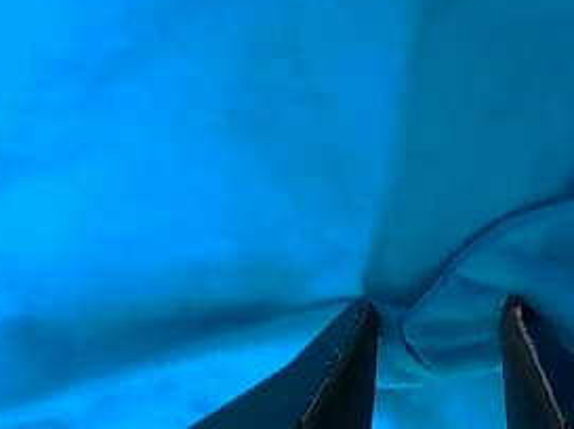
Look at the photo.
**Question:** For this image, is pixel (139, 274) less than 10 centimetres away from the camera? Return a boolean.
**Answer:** false

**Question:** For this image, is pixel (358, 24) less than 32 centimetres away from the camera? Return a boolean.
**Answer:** true

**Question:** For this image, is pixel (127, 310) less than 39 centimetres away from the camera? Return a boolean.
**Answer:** true

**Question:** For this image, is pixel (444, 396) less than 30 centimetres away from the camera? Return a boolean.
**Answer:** true

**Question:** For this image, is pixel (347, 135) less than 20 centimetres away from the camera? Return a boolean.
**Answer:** true

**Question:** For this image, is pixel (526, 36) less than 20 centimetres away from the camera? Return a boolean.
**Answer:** true

